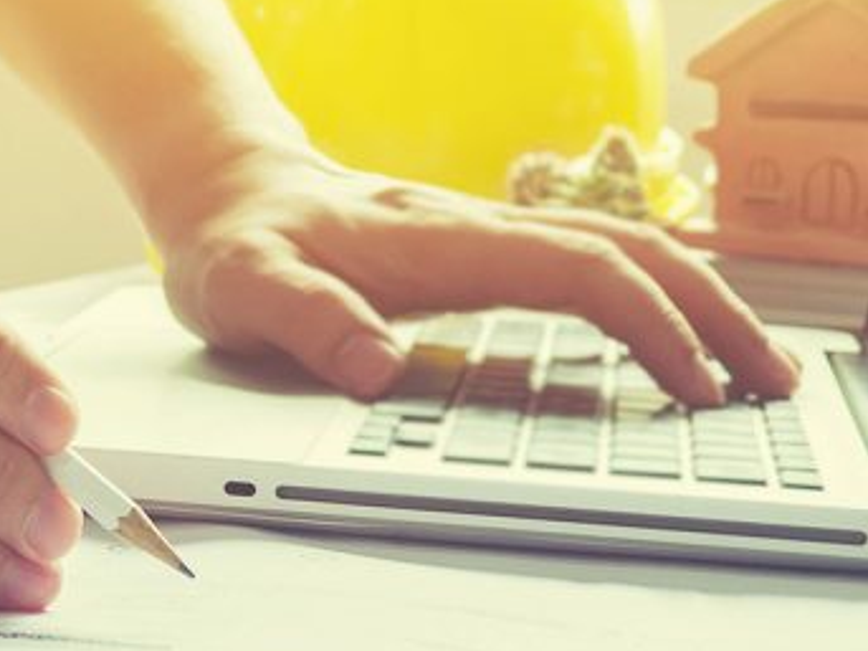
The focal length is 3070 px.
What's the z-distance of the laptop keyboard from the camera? 29.0 inches
